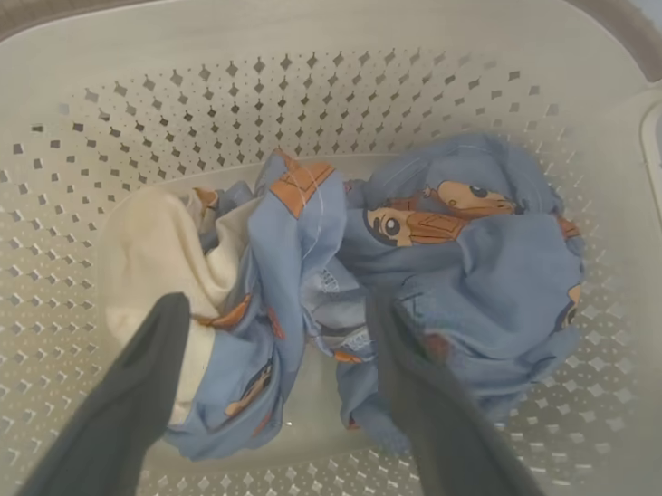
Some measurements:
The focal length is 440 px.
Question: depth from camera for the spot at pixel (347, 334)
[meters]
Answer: The camera is 0.222 meters from the spot at pixel (347, 334).

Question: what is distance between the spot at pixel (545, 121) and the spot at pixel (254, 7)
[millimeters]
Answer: About 158 millimeters apart.

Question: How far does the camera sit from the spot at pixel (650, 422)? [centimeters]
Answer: That's 20.1 centimeters.

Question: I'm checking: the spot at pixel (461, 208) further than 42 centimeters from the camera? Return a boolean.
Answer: False

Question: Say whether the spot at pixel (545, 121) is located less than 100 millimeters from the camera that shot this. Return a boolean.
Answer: False

